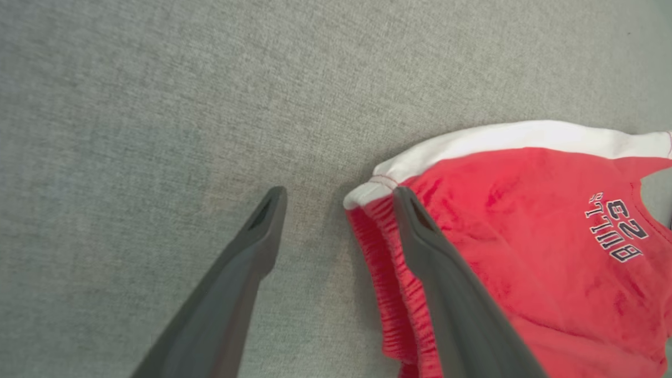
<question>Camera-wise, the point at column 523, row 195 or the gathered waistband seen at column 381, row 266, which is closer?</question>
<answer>the gathered waistband seen at column 381, row 266</answer>
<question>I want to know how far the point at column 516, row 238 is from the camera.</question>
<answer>172 mm</answer>
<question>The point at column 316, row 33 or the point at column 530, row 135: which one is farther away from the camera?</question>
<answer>the point at column 530, row 135</answer>
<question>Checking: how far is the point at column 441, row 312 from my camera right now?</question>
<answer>69 mm</answer>
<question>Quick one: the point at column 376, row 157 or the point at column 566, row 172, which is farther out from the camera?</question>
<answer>the point at column 566, row 172</answer>
